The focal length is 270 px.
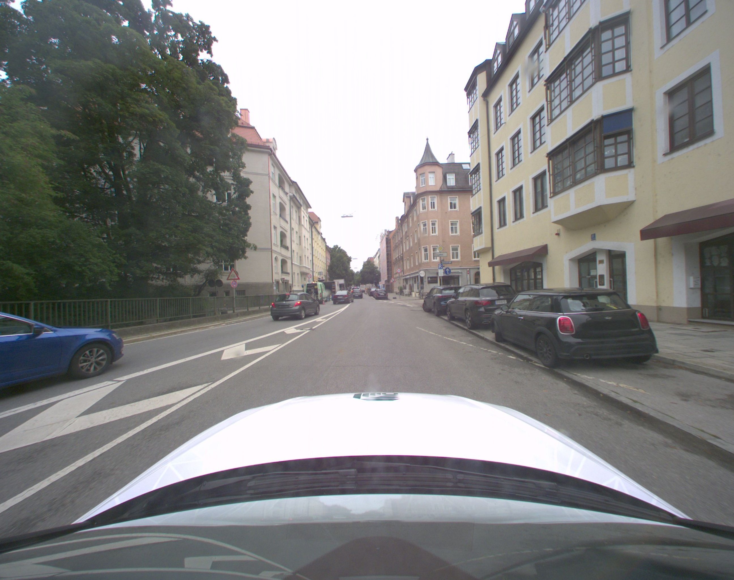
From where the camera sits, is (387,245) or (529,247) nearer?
(529,247)

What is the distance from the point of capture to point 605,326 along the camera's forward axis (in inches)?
187

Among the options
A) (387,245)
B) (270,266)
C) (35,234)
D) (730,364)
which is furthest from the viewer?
(387,245)

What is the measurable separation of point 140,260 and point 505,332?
21.2 metres

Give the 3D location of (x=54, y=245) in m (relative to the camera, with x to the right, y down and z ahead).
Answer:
(-13.87, -1.83, 11.99)

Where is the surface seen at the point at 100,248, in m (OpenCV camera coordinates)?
(-13.38, -1.95, 13.54)

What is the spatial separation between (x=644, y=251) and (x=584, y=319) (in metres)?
6.85

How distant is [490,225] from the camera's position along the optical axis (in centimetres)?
1943

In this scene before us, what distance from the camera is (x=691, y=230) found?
278 inches

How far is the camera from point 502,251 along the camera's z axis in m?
18.0

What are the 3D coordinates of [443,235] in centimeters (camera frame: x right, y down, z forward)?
(959, -712, 3721)

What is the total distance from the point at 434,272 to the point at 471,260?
5424mm

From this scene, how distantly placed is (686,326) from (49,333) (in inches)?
564

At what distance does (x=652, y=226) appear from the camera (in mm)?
8050

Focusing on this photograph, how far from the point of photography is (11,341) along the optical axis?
4.12 meters

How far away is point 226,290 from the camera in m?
30.8

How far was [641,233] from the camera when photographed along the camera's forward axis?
27.1 ft

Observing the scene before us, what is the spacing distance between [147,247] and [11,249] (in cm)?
483

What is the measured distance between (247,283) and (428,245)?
2304 cm

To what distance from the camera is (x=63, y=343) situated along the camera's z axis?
4687 mm

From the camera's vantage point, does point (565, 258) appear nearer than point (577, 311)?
No

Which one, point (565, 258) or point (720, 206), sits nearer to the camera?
point (720, 206)

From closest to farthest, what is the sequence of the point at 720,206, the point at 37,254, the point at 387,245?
the point at 720,206, the point at 37,254, the point at 387,245
